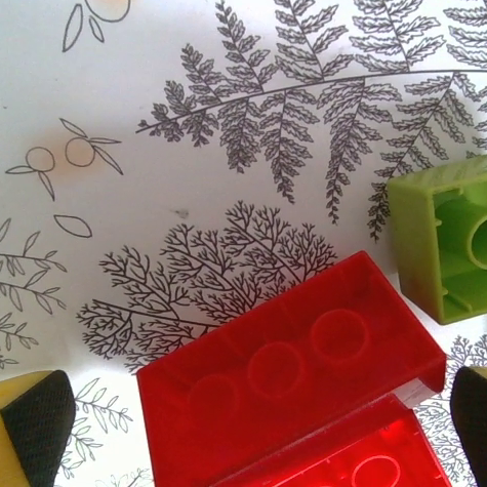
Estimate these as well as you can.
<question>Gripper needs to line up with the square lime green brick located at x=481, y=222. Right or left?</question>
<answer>right</answer>
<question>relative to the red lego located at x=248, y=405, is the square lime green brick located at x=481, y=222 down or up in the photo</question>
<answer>up</answer>
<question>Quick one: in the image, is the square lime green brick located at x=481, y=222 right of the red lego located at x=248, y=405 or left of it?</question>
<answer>right</answer>
